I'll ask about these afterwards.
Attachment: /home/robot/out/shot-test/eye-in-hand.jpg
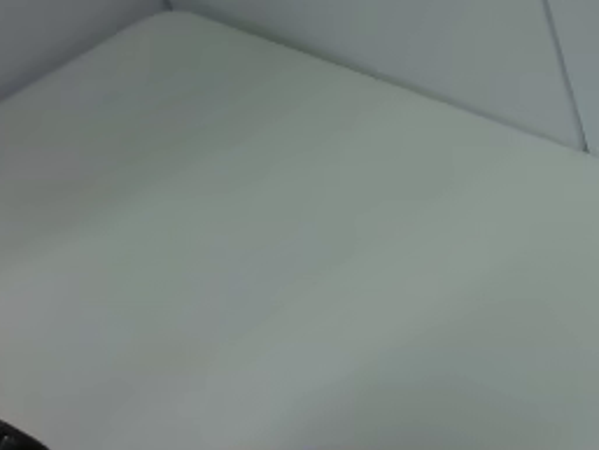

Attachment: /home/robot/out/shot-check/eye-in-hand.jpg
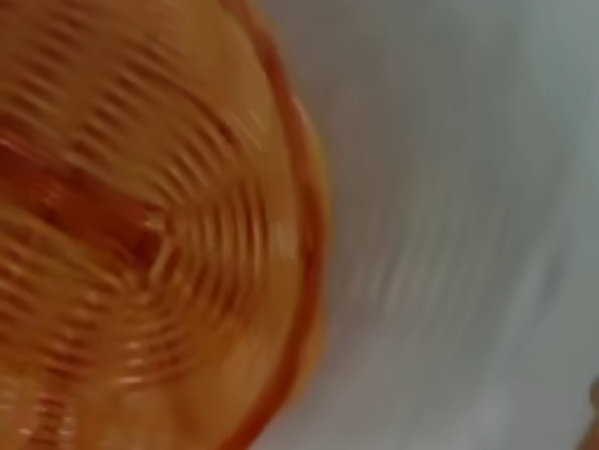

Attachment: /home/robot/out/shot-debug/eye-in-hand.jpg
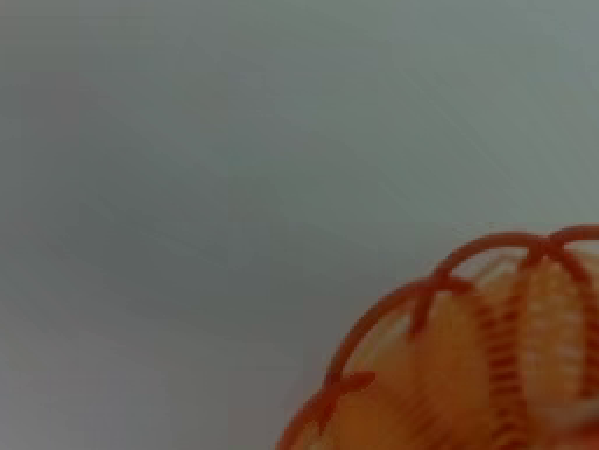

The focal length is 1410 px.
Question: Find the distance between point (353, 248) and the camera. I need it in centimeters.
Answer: 33.9

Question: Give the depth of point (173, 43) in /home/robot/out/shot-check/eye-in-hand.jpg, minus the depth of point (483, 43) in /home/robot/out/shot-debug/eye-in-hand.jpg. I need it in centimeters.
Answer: -5.4

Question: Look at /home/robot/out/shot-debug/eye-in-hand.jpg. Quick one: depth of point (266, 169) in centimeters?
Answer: 34.5

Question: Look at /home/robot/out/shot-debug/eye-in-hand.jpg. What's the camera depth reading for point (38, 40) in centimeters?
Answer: 35.2

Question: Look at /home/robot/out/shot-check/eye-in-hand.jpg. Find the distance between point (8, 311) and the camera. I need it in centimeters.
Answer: 32.2

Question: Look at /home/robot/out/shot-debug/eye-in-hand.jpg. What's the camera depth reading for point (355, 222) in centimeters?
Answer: 34.1

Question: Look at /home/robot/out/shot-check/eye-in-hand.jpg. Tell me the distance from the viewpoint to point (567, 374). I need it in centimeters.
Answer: 28.5

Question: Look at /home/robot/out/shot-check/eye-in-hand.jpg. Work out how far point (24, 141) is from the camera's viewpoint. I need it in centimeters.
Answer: 32.6

